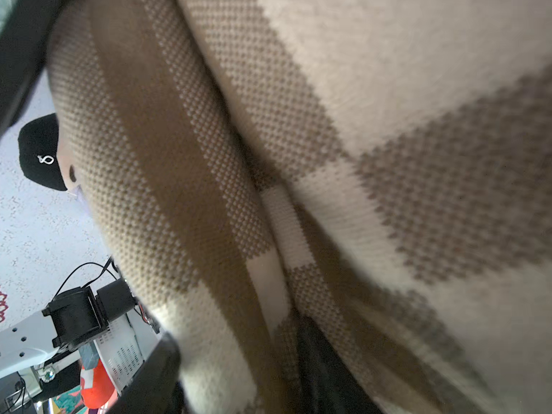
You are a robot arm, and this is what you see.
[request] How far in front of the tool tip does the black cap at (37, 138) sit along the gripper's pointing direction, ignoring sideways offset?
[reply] 0.302 meters
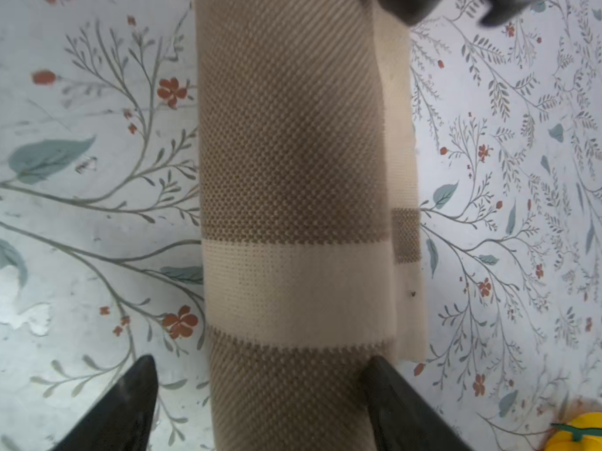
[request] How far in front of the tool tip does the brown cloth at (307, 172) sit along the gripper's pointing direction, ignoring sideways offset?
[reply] 0.023 meters
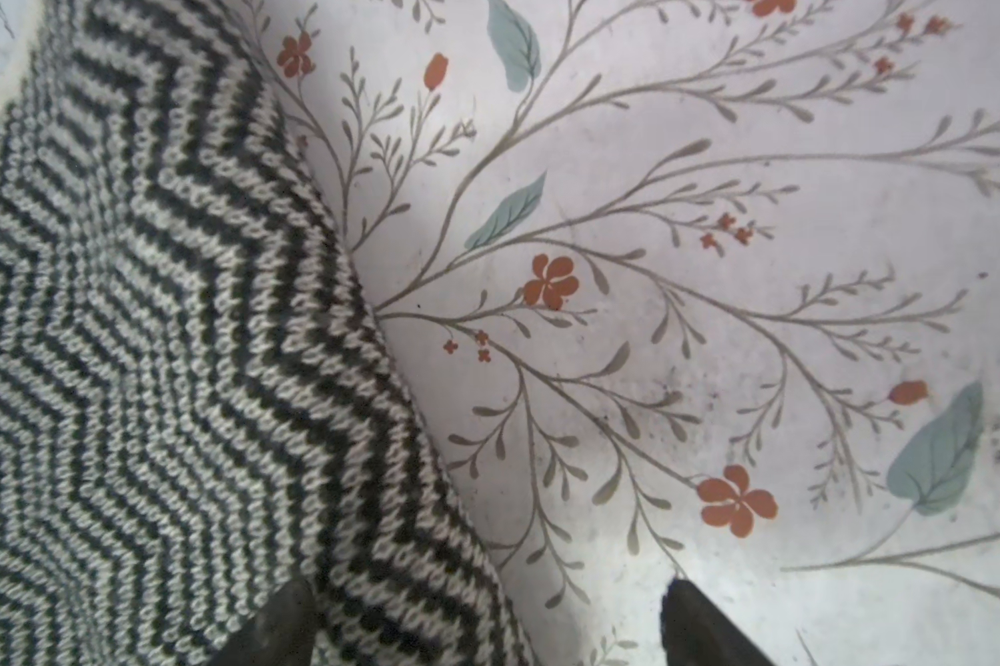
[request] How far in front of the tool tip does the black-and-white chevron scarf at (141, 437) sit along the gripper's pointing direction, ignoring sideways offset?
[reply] 0.042 meters
